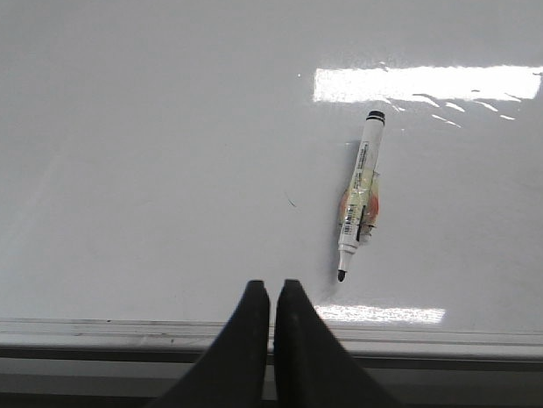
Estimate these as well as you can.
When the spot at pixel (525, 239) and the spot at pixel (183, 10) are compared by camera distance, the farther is the spot at pixel (183, 10).
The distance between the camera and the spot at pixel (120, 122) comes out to 36.7 centimetres.
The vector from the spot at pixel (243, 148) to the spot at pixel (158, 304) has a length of 14.0 centimetres.
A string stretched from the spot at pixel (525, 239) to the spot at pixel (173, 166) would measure 28.6 centimetres.
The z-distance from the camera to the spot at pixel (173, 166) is 35.5 centimetres.
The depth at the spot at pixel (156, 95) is 37.6 centimetres.
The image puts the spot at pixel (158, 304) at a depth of 32.0 centimetres.
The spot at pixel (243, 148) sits 36.1 centimetres from the camera.
